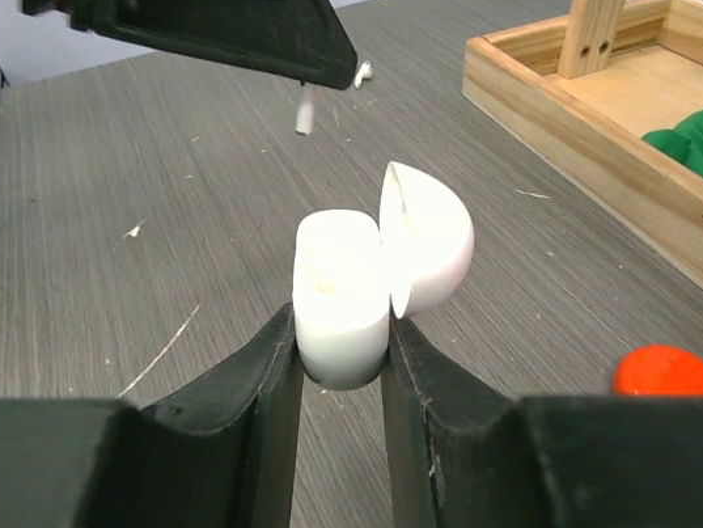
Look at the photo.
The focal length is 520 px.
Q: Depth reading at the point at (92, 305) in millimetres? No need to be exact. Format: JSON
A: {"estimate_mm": 324}
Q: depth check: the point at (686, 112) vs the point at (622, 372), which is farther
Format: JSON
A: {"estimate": "point at (686, 112)"}
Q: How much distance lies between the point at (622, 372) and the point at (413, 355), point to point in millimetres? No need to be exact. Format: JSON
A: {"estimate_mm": 197}
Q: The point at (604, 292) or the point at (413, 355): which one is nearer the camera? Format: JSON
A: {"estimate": "point at (413, 355)"}
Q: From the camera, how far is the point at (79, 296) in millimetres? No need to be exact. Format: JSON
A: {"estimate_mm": 330}
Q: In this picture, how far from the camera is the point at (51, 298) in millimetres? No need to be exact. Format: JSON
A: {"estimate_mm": 331}
